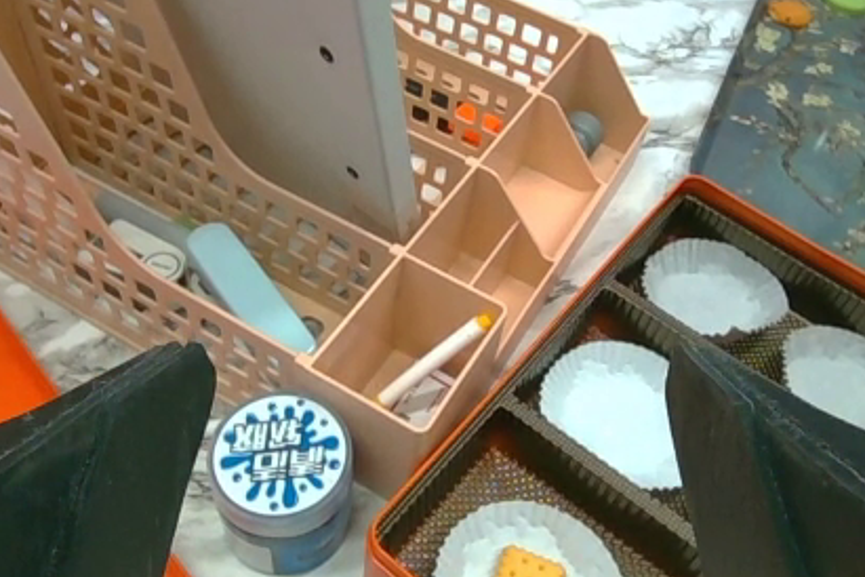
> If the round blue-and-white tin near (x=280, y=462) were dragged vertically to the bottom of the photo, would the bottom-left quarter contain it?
yes
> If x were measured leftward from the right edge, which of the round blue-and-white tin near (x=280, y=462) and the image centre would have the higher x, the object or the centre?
the object
